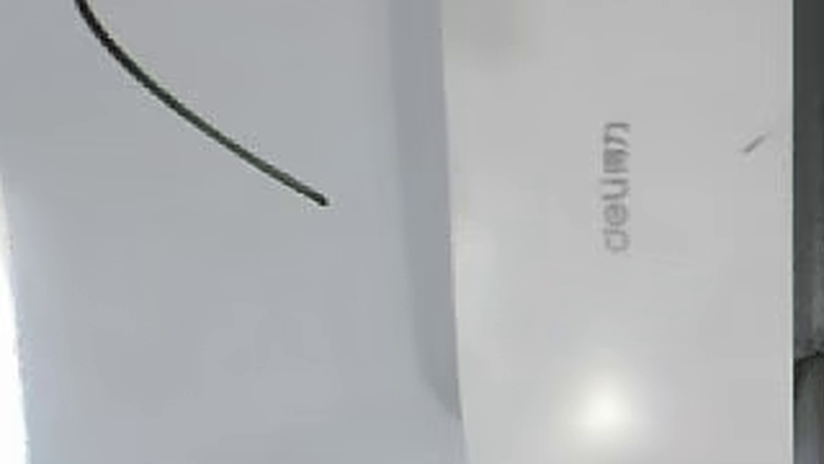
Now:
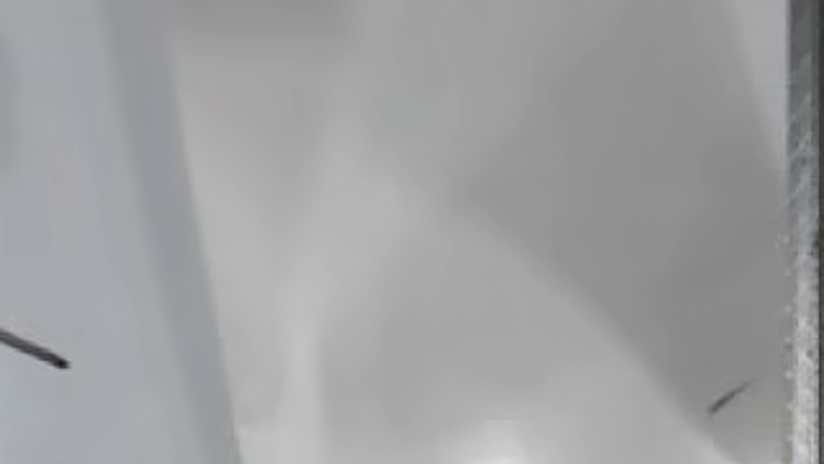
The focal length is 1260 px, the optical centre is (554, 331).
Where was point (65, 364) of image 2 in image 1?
[325, 202]
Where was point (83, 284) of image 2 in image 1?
[344, 144]
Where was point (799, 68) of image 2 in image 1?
out of view
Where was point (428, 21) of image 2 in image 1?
out of view
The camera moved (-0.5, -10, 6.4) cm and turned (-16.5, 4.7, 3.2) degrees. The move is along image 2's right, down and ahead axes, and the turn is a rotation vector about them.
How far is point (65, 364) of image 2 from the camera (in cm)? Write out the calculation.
Same point in image 1: (325, 202)
Lens distortion: small
Without the rotation = (325, 202) rotated by (16.5, -4.7, -3.2) degrees = (176, -176)
Shift in y = -176 - 364 = -540 px
Pixels from centre = -176 - 331 = -507 px
Depth = (focal length * move down - pixels from centre * move ahead) / shift = (1260 * (-10) - (-507) * 6.4) / (-540) = (-12600 - (-3244.8)) / (-540) = -9355.2 / (-540) = 17.3 cm
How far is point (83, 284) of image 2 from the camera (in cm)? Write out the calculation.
Same point in image 1: (344, 144)
Lens distortion: small
Without the rotation = (344, 144) rotated by (16.5, -4.7, -3.2) degrees = (189, -246)
Shift in y = -246 - 284 = -530 px
Pixels from centre = -246 - 331 = -577 px
Depth = (focal length * move down - pixels from centre * move ahead) / shift = (1260 * (-10) - (-577) * 6.4) / (-530) = (-12600 - (-3692.8)) / (-530) = -8907.2 / (-530) = 16.8 cm
